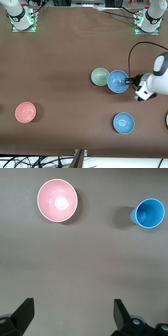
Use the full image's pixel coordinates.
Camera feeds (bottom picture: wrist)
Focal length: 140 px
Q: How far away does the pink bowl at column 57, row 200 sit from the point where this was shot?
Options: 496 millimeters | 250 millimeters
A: 496 millimeters
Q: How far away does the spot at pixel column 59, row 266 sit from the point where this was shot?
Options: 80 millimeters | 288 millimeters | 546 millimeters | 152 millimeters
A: 546 millimeters
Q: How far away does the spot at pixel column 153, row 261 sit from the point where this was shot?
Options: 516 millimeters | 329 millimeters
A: 516 millimeters
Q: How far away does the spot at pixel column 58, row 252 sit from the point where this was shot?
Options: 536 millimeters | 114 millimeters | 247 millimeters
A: 536 millimeters
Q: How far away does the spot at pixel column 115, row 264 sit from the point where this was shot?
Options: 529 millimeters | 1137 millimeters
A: 529 millimeters
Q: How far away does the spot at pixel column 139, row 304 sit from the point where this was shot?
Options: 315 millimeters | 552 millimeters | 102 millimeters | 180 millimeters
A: 552 millimeters
